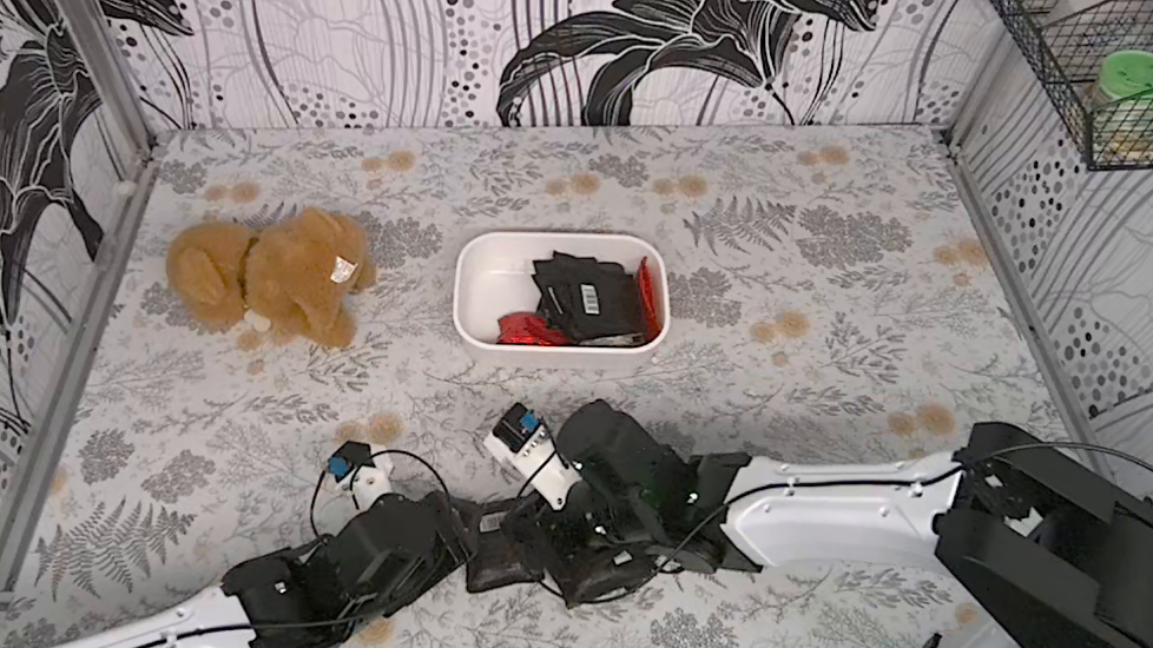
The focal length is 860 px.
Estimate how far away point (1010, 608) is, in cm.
46.0
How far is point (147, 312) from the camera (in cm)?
105.2
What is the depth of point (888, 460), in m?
0.921
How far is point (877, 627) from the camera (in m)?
0.817
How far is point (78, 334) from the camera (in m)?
1.088
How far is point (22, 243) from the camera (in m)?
0.990
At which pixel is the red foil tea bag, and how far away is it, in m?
(513, 326), 1.002 m
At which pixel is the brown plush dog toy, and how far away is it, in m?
(303, 276), 0.943 m
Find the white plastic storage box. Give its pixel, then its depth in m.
(492, 271), 1.067 m
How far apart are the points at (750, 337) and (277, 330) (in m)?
0.566
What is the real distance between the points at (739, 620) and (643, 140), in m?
0.646
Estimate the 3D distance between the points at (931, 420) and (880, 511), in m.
0.502
